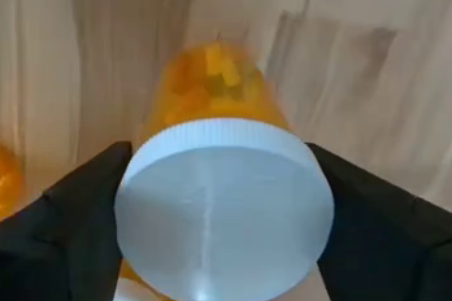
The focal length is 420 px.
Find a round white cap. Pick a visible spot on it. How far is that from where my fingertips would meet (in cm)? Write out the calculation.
Where the fingertips would meet: at (222, 164), depth ≈ 11.0 cm
Round white cap: at (225, 203), depth ≈ 7.8 cm
Ahead = object depth - fingertip depth = 7.8 - 11.0 = -3.2 cm
Right of the fingertips ≈ -0.2 cm
Down from the fingertips ≈ 0.2 cm
Straight-line distance = √(ahead² + right² + down²) = √((-3.2)² + (-0.2)² + 0.2²) = 3.2 cm
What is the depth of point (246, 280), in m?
0.085
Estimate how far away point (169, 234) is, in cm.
8.1
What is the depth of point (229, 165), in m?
0.075
